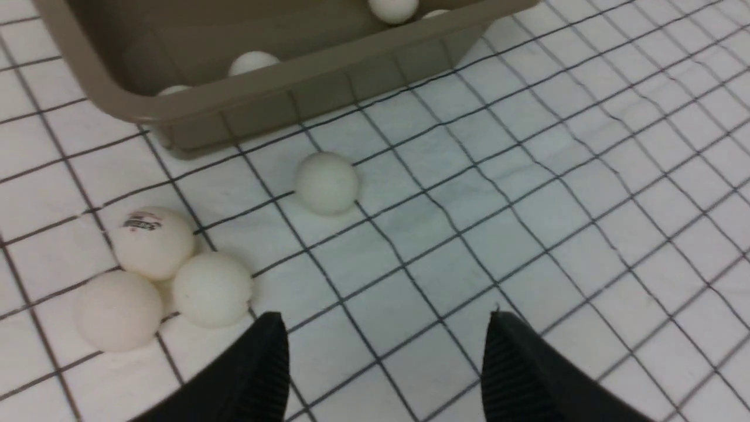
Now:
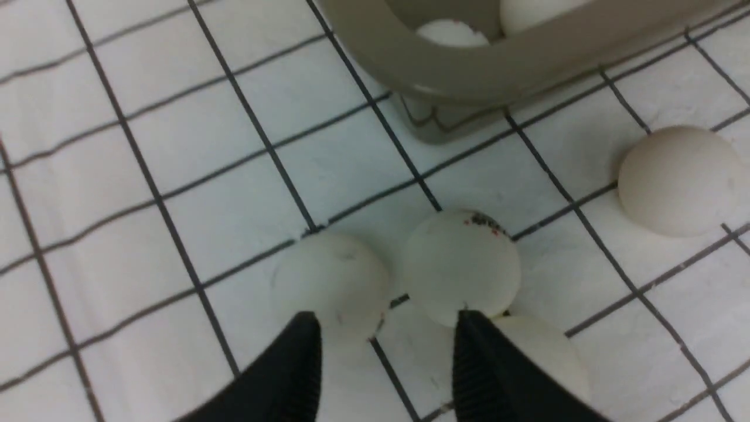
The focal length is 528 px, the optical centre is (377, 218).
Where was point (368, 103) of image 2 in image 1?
[140, 133]
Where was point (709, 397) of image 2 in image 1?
[339, 305]
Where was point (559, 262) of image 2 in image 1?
[259, 232]
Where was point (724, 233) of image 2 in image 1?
[364, 217]
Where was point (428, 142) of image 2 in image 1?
[179, 158]
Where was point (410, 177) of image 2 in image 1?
[165, 179]
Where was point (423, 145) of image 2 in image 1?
[176, 160]
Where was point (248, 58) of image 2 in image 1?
[55, 102]
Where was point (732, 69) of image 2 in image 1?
[383, 125]
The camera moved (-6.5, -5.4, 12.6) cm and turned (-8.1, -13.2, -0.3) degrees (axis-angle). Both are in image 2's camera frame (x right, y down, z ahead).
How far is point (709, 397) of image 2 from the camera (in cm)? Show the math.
Match in image 1: (339, 305)
Lens distortion: small
With the camera's turn undone = (339, 305) rotated by (8.1, 13.2, 0.3) degrees = (461, 230)
Shift in x = 461 - 709 = -248 px
Pixels from centre = 461 - 377 = 84 px
Depth = (focal length * move right - pixels from centre * move ahead) / shift = (528 * (-6.5) - 84 * 12.6) / (-248) = (-3432 - 1058.4) / (-248) = -4490.4 / (-248) = 18.1 cm
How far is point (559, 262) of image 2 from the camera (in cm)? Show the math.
Match in image 1: (259, 232)
Lens distortion: small
With the camera's turn undone = (259, 232) rotated by (8.1, 13.2, 0.3) degrees = (383, 157)
Shift in x = 383 - 559 = -176 px
Pixels from centre = 383 - 377 = 6 px
Depth = (focal length * move right - pixels from centre * move ahead) / shift = (528 * (-6.5) - 6 * 12.6) / (-176) = (-3432 - 75.6) / (-176) = -3507.6 / (-176) = 19.9 cm
